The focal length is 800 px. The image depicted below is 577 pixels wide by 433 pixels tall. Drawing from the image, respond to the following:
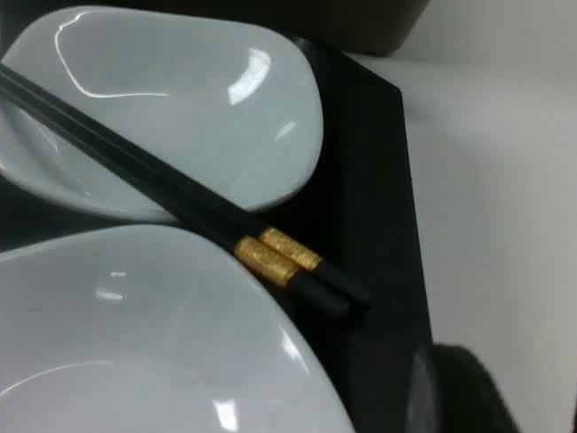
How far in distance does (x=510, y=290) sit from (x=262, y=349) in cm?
12.4

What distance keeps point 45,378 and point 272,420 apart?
0.231 ft

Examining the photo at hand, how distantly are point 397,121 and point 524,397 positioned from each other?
11.8 cm

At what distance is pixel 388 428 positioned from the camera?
22.7cm

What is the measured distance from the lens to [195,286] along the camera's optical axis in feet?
0.814

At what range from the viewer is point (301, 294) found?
242mm

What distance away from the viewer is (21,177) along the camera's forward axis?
26.7 cm

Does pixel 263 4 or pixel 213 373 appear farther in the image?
pixel 263 4

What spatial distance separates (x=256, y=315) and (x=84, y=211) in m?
0.074

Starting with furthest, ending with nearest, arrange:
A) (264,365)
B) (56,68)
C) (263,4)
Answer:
(263,4) → (56,68) → (264,365)

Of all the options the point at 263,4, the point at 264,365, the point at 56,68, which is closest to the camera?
the point at 264,365

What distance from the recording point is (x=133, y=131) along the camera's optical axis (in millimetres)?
331

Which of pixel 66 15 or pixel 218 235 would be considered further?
pixel 66 15

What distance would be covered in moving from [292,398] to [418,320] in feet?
0.180

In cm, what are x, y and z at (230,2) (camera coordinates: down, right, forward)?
(-10.7, -2.9, 39.8)

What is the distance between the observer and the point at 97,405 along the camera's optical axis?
0.777 ft

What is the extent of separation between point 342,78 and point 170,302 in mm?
157

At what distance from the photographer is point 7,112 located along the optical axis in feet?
0.964

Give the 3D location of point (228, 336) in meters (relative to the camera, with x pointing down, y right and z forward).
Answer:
(0.036, -0.018, 0.241)

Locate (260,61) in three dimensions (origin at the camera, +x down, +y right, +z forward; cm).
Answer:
(-6.6, -1.2, 34.4)

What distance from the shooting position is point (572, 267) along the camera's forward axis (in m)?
0.331

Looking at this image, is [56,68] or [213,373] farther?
[56,68]

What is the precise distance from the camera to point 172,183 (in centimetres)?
26.7
